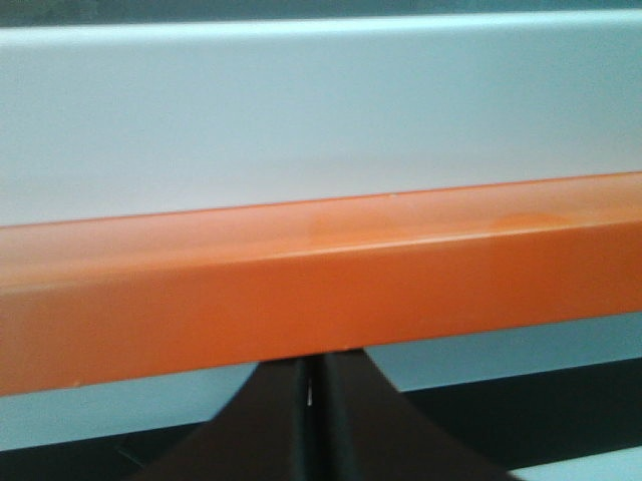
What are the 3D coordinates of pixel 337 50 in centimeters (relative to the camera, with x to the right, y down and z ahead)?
(0.5, -3.4, 10.0)

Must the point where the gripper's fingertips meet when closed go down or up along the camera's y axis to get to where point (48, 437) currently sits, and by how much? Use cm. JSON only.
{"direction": "down", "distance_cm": 4.2}

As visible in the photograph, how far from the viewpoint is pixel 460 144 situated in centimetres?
11.4

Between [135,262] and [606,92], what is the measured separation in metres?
0.109

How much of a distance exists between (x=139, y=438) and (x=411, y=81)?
14.5 cm

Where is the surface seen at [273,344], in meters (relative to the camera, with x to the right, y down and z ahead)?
(-0.007, 0.023, 0.090)

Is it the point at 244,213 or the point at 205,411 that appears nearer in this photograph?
the point at 244,213

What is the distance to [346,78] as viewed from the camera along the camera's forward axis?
10.2 centimetres

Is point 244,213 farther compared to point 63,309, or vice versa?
point 244,213

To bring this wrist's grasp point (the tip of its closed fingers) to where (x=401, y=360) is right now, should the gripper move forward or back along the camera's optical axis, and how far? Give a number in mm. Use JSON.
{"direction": "forward", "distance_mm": 53}

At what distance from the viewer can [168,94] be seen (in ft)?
0.323

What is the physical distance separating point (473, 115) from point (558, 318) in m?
0.046

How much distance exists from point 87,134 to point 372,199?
6.2cm

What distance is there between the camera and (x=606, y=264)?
0.095 m

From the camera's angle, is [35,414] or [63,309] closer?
[63,309]

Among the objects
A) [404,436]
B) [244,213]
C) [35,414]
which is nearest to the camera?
[404,436]

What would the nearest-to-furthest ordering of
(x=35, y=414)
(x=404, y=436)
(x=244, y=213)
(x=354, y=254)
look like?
1. (x=404, y=436)
2. (x=354, y=254)
3. (x=244, y=213)
4. (x=35, y=414)

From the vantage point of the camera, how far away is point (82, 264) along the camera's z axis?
8.5cm

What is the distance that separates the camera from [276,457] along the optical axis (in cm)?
6.2

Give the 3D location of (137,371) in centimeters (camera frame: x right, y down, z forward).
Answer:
(-3.1, 2.7, 8.9)

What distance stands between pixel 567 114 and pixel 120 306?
0.342 ft

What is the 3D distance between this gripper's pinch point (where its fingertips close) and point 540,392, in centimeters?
11.6

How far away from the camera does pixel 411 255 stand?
0.089 m

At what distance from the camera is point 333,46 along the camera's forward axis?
9.9cm

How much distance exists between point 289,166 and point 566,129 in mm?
66

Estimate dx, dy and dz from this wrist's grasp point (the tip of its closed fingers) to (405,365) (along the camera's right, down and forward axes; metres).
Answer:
(0.033, 0.022, 0.054)

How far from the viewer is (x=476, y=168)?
0.118 m
